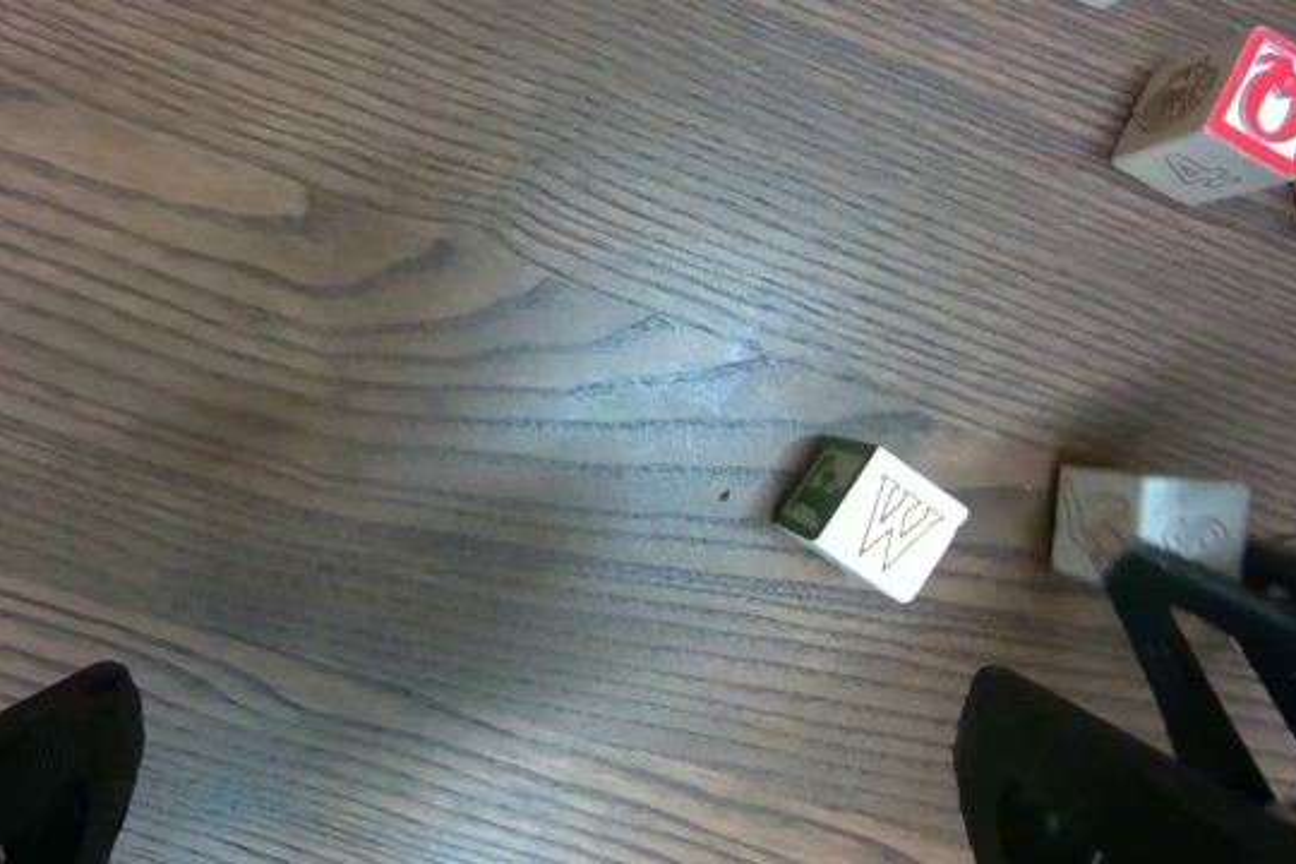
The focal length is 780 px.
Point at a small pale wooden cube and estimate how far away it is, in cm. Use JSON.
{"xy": [879, 519], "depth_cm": 19.5}
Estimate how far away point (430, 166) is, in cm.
21.0
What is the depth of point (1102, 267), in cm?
22.9
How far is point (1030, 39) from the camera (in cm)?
22.3
